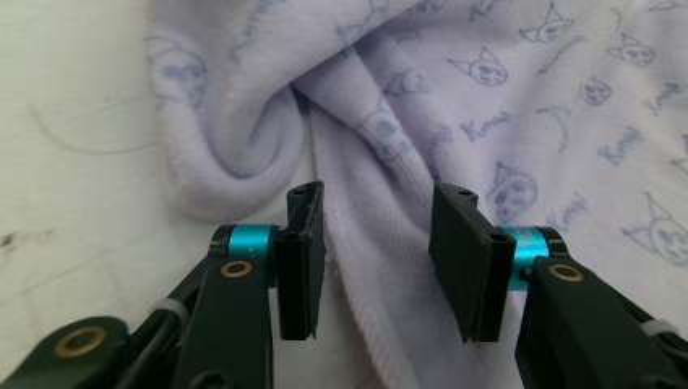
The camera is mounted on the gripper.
Depth reading at pixel (107, 281)? Write numbers in words.

Ten centimetres.

Depth to pixel (442, 172), please. Write numbers in words.

Twelve centimetres.

Depth to pixel (361, 106), please. Write numbers in words.

Thirteen centimetres.

I want to know how far pixel (52, 243) is from pixel (442, 172). Write numbers in words.

Twelve centimetres.

